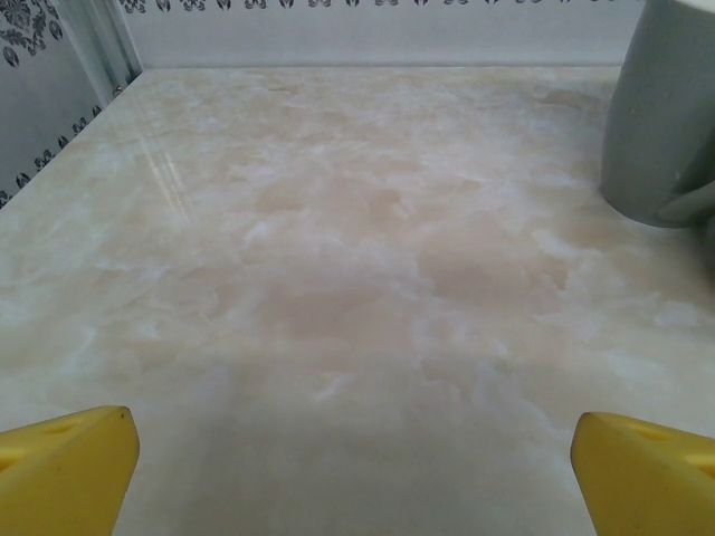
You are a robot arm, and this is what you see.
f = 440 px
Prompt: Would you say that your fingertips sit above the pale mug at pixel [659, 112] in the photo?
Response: No.

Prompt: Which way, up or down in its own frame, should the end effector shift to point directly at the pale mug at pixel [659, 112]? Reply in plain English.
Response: In the tool frame, pointing straight at the pale mug at pixel [659, 112] requires the gripper to move up.

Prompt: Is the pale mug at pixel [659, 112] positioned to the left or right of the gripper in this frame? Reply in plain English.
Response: To line up with the pale mug at pixel [659, 112], the gripper must shift right.

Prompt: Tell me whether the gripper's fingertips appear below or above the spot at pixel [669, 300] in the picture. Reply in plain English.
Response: The gripper's fingertips appear below the spot at pixel [669, 300] in the picture.

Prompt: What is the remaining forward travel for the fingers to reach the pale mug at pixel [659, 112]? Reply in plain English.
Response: Along the gripper's pointing direction, the pale mug at pixel [659, 112] lies ahead of the fingertips by 5.0 inches.

